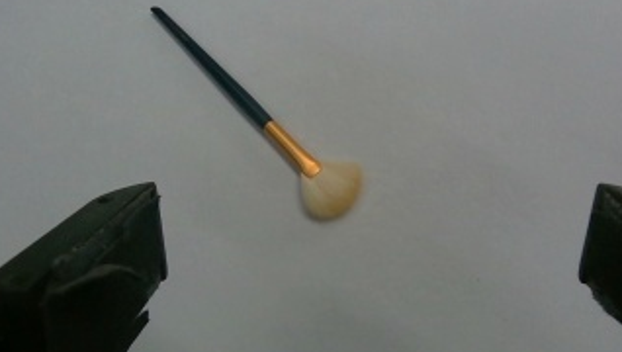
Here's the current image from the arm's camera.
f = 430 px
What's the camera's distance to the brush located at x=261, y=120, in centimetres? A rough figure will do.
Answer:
roughly 21cm
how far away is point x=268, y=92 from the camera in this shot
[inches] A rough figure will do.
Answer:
roughly 9in
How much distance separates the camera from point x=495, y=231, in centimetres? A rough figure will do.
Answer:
roughly 18cm
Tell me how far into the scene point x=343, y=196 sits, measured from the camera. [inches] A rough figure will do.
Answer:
roughly 8in
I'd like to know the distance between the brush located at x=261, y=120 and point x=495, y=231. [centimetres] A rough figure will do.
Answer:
roughly 12cm
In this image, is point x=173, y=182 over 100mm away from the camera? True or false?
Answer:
true
